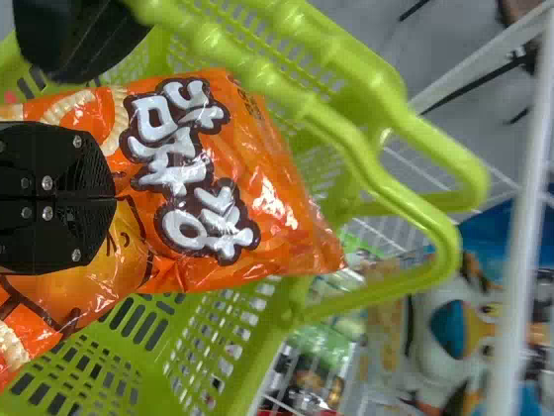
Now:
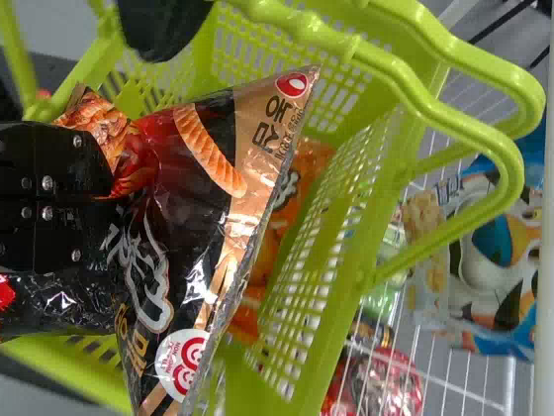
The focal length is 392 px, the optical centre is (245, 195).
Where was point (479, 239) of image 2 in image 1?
[434, 323]
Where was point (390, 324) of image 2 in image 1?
[342, 376]
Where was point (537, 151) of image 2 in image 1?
[501, 243]
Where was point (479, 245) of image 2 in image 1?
[433, 329]
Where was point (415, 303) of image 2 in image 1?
[365, 375]
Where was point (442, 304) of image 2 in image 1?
[391, 384]
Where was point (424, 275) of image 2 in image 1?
[378, 349]
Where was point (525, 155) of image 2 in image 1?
[489, 244]
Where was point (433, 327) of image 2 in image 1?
[381, 401]
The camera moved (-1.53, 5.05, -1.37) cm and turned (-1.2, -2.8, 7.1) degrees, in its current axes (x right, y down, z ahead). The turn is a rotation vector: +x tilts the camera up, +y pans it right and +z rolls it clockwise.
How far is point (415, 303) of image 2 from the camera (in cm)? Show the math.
Same point in image 1: (365, 375)
Lens distortion: small
With the camera's turn undone = (365, 375) rotated by (1.2, 2.8, -7.1) degrees = (406, 351)
Disparity in y = 351 - 303 = 48 px
Pixels from centre = 351 - 195 = 156 px
Depth = (focal length × move down - pixels from centre × move ahead) / disparity = (392 × 5.05 - 156 × (-1.37)) / 48 = (1979.6 - (-213.72)) / 48 = 2193.32 / 48 = 45.7 cm
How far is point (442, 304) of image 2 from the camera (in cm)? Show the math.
Same point in image 1: (391, 384)
Lens distortion: small
With the camera's turn undone = (391, 384) rotated by (1.2, 2.8, -7.1) degrees = (434, 357)
Disparity in y = 357 - 304 = 53 px
Pixels from centre = 357 - 195 = 162 px
Depth = (focal length × move down - pixels from centre × move ahead) / disparity = (392 × 5.05 - 162 × (-1.37)) / 53 = (1979.6 - (-221.94)) / 53 = 2201.54 / 53 = 41.5 cm
